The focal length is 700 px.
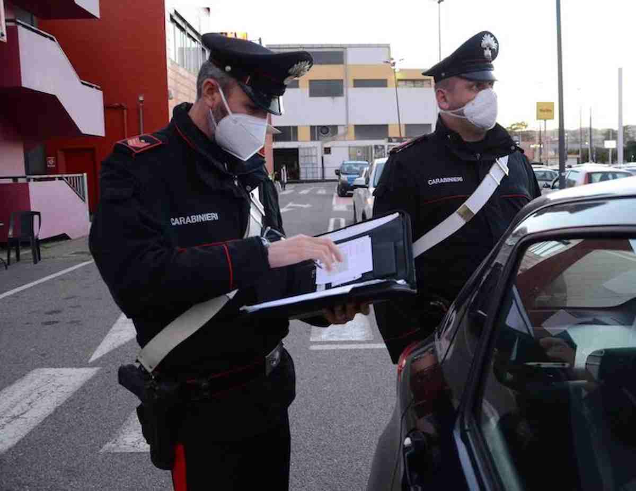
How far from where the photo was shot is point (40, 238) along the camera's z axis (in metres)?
16.9

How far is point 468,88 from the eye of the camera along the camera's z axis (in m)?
3.39

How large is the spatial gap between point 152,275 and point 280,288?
456 mm

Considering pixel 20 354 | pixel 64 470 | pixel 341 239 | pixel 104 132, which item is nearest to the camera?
pixel 341 239

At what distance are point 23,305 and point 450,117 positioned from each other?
287 inches

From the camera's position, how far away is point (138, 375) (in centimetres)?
226

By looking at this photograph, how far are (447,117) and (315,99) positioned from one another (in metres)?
62.4

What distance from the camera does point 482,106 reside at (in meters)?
3.30

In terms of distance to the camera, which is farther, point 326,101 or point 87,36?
point 326,101

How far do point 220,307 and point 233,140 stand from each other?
559mm

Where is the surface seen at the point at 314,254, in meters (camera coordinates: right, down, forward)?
(-0.01, 0.03, 2.00)

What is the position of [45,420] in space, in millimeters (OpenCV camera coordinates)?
(-1840, 1181, 4734)

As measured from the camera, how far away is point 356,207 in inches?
621

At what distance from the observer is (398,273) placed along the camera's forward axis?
6.92 feet

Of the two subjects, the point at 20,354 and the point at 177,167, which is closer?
the point at 177,167

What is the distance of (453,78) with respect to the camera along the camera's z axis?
11.2 feet

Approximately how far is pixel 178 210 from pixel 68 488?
7.66 ft

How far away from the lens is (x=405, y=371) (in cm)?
238

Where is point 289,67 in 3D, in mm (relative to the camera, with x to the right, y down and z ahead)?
(-92, -577, 2266)

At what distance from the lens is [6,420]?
188 inches

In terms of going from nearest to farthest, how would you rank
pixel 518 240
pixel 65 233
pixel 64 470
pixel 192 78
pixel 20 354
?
1. pixel 518 240
2. pixel 64 470
3. pixel 20 354
4. pixel 65 233
5. pixel 192 78

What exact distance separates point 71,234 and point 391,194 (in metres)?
16.2

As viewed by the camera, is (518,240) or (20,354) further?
(20,354)
